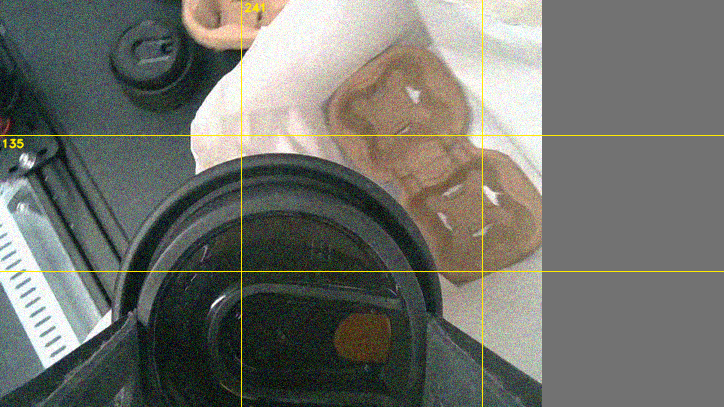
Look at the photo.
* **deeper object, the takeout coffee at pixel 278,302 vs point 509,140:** point 509,140
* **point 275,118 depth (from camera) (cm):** 21.1
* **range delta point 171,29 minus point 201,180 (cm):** 28.2
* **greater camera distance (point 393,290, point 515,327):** point 515,327
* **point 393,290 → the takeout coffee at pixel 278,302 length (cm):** 2.7
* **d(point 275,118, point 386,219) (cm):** 12.5
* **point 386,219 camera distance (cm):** 10.1
